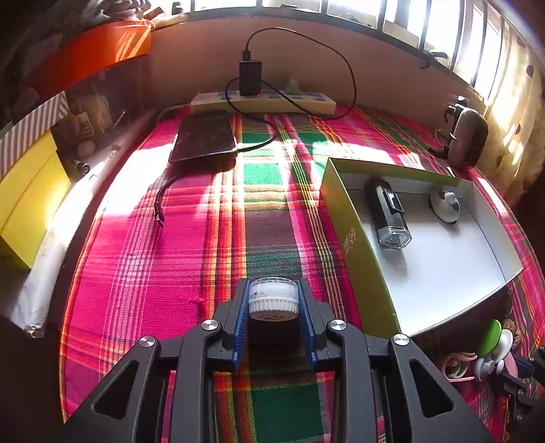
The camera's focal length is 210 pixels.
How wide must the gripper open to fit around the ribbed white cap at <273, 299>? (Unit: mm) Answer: That'd be about 26 mm.
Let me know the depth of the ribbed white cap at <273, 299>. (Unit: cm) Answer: The camera is 10.2 cm from the ribbed white cap at <273, 299>.
